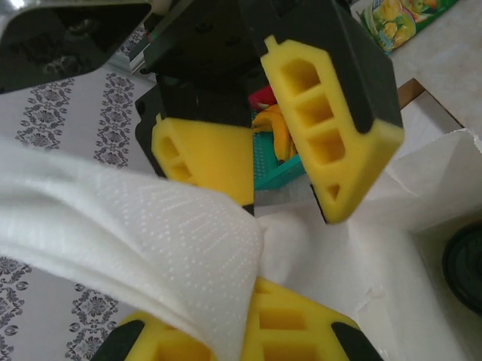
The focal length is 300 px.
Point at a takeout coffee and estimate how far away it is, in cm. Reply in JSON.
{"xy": [467, 263], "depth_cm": 27.6}
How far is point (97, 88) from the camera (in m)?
0.69
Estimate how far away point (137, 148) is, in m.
0.68
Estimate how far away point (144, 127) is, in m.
0.13
